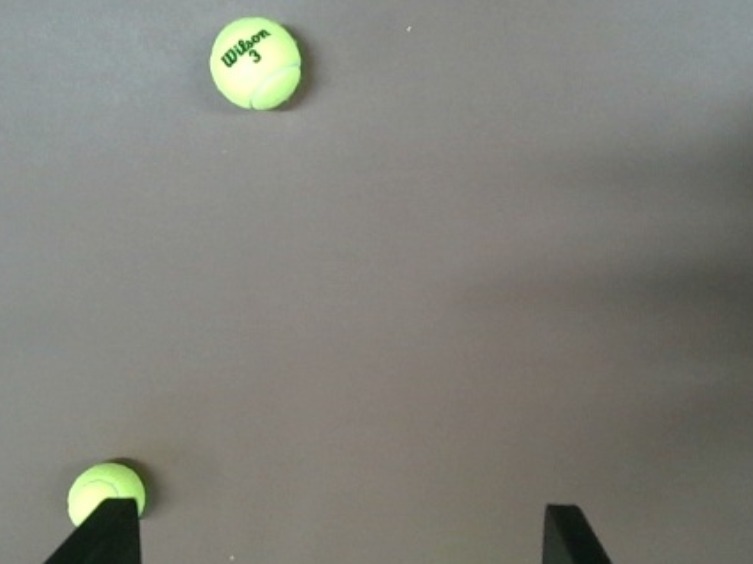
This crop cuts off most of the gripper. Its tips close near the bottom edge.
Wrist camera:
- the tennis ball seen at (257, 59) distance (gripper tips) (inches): 16
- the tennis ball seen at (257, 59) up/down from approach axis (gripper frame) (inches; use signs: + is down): -8
